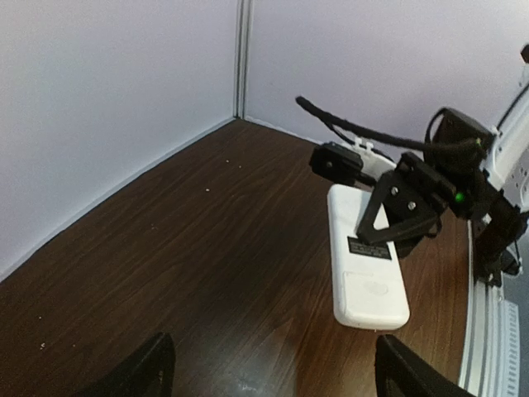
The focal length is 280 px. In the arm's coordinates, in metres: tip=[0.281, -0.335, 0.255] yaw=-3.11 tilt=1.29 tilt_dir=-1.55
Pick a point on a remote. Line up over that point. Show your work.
Remote: pixel (369, 299)
Going straight down, the gripper lands: below the image
Error right in the image: about 0.065 m
Error up in the image: about 0.052 m
Image right, in the arm's axes = (cos(yaw), sin(yaw)) = (cos(-3.11), sin(-3.11)) = (-1.000, -0.032)
Image up, in the arm's axes = (-sin(yaw), cos(yaw)) = (0.032, -1.000)
Move = error right * image right + error up * image up = 0.065 * (-1.000, -0.032) + 0.052 * (0.032, -1.000) = (-0.063, -0.054) m
Goal = tip + move = (0.281, -0.335) + (-0.063, -0.054) = (0.218, -0.389) m
Distance to move = sqrt((-0.063)^2 + (-0.054)^2) = 0.083 m
Lined up before moving (within 0.02 m)? 0.083 >= 0.02, so no
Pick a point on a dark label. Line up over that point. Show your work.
Dark label: pixel (378, 250)
Going straight down, the gripper lands: below the image
Error right in the image: about 0.082 m
Error up in the image: about 0.095 m
Image right, in the arm's axes = (cos(yaw), sin(yaw)) = (cos(-3.11), sin(-3.11)) = (-1.000, -0.032)
Image up, in the arm's axes = (-sin(yaw), cos(yaw)) = (0.032, -1.000)
Move = error right * image right + error up * image up = 0.082 * (-1.000, -0.032) + 0.095 * (0.032, -1.000) = (-0.079, -0.098) m
Goal = tip + move = (0.281, -0.335) + (-0.079, -0.098) = (0.202, -0.433) m
Distance to move = sqrt((-0.079)^2 + (-0.098)^2) = 0.126 m
Lined up before moving (within 0.02 m)? 0.126 >= 0.02, so no
